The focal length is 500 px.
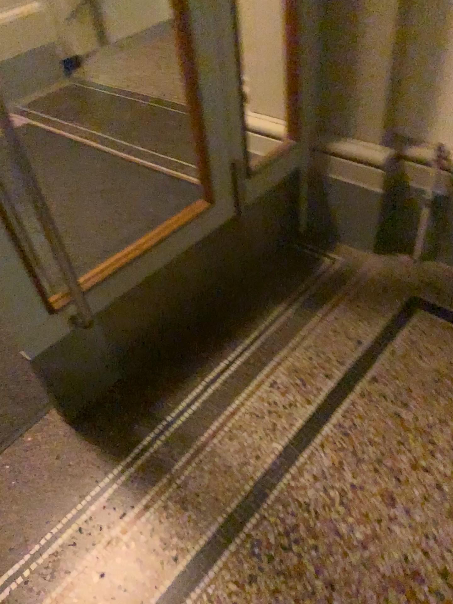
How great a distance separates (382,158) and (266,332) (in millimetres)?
744

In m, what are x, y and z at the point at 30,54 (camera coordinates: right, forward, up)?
(-1.40, 3.62, 1.74)

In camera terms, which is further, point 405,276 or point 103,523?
point 405,276

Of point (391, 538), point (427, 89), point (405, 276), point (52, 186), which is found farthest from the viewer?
point (52, 186)

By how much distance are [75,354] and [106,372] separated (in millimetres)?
179

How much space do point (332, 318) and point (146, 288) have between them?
67 centimetres

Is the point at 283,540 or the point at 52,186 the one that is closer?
the point at 283,540

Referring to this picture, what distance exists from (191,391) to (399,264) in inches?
37.2

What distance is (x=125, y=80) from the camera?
2.53 meters

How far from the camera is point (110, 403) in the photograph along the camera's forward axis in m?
1.62

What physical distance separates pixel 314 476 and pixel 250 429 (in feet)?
0.76

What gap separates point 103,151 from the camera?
2908 mm

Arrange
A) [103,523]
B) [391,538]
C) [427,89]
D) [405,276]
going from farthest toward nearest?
[405,276] > [427,89] > [103,523] > [391,538]

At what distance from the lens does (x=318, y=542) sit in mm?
1255

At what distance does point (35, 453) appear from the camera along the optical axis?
1511 millimetres

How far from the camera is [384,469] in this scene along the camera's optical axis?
137 centimetres

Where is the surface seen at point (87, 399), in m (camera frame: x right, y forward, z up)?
(-0.45, 1.62, -0.33)

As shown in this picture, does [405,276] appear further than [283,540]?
Yes

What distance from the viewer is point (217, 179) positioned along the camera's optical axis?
167 cm

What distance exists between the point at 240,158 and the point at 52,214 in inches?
46.3

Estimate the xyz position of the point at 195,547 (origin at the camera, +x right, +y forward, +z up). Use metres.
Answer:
(-0.07, 1.27, -0.64)

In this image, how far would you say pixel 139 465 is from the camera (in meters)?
1.45

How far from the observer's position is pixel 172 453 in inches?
58.0
